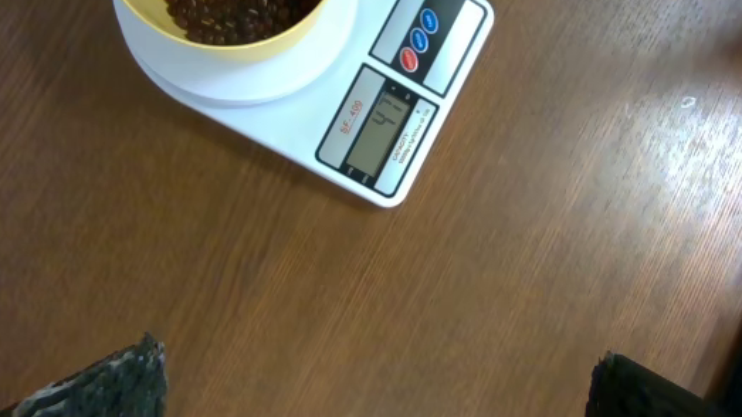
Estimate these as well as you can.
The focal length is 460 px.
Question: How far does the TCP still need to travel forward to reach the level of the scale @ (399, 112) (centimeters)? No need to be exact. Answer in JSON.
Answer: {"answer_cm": 22}

